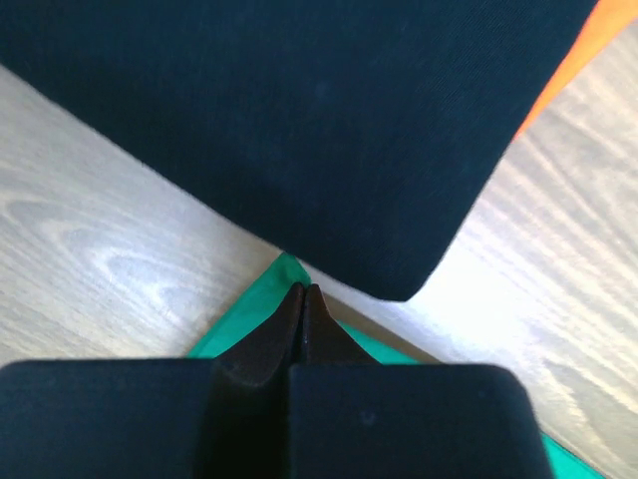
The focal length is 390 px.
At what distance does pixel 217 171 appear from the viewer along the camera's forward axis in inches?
3.58

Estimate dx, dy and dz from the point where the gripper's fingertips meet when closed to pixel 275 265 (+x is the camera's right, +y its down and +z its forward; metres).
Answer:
(-0.015, -0.009, 0.034)

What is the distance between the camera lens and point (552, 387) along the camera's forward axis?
0.718 feet

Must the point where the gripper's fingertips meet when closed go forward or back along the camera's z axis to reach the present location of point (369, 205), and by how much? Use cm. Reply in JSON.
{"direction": "back", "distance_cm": 5.7}

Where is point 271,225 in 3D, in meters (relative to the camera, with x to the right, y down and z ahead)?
(-0.012, -0.005, 0.097)

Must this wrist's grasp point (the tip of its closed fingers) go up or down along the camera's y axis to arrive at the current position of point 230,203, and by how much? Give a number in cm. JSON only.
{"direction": "up", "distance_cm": 2.9}

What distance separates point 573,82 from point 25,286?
270 millimetres

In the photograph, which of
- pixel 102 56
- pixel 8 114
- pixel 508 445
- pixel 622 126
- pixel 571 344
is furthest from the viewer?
pixel 571 344

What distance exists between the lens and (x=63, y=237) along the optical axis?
0.167 meters

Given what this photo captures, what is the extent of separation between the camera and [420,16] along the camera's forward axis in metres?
0.089

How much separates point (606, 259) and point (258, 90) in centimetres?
21.1

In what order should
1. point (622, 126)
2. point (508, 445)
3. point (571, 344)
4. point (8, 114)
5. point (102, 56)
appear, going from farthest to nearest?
point (571, 344) → point (622, 126) → point (8, 114) → point (102, 56) → point (508, 445)

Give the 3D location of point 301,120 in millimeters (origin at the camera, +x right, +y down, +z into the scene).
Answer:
(-5, -28, 88)

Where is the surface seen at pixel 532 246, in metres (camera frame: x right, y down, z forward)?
(0.109, 0.001, 0.200)

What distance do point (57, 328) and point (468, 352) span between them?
201 millimetres

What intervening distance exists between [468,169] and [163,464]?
8.7 cm

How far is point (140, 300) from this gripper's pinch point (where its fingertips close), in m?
0.082

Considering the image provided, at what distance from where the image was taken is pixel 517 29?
0.093 m

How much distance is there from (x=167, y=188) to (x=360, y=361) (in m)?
0.128

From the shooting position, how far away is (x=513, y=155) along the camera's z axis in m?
0.189

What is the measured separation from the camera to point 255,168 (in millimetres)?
91

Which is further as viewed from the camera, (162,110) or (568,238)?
(568,238)

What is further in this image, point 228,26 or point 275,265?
point 275,265

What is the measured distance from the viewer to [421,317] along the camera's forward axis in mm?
199

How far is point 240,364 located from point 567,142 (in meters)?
0.195

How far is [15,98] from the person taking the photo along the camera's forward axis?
15.5cm

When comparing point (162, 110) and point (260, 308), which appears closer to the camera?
point (162, 110)
